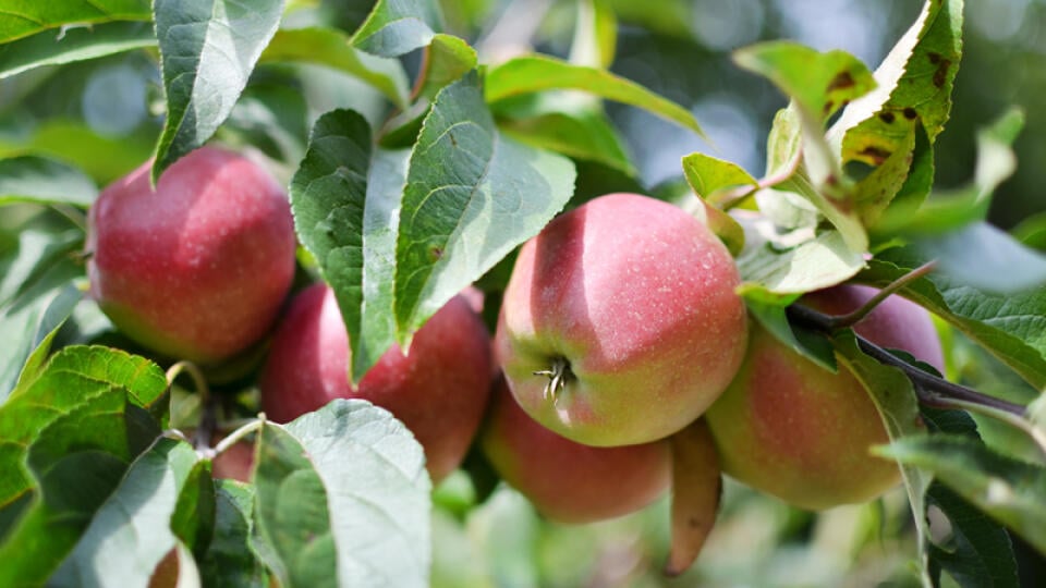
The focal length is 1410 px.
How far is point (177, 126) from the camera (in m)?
0.376
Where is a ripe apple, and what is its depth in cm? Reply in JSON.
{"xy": [621, 322], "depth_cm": 40.0}
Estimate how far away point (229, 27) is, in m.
0.394
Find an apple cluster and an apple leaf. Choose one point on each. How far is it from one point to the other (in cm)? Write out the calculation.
Apple cluster: at (545, 363), depth ~ 41.8 cm
Apple leaf: at (467, 203), depth ~ 39.1 cm
Gap in the image plane ~ 5.1 cm
Depth gap = 41.8 - 39.1 = 2.7 cm
Distance = sqrt(gap in the image plane**2 + depth gap**2) = sqrt(5.1**2 + 2.7**2) = 5.8 cm
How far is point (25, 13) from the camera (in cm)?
42.4
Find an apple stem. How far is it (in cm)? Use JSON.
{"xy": [877, 298], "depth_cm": 39.9}
